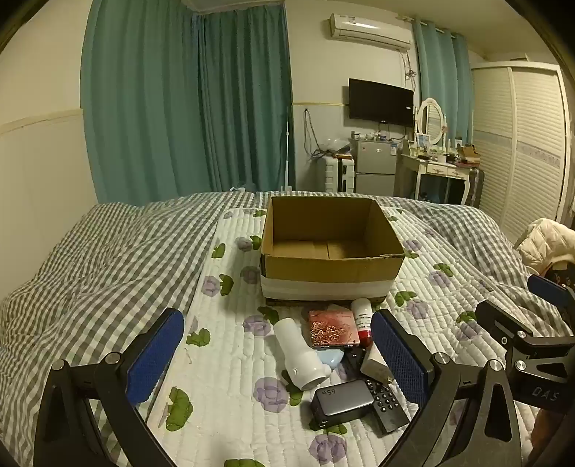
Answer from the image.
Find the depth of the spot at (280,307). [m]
That's 0.364 m.
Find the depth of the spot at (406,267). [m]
That's 0.422 m.
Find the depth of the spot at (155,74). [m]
That's 1.062 m.
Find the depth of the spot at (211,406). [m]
That's 0.173 m.
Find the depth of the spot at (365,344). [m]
That's 0.286 m.
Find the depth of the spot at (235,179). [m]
That's 2.378 m.
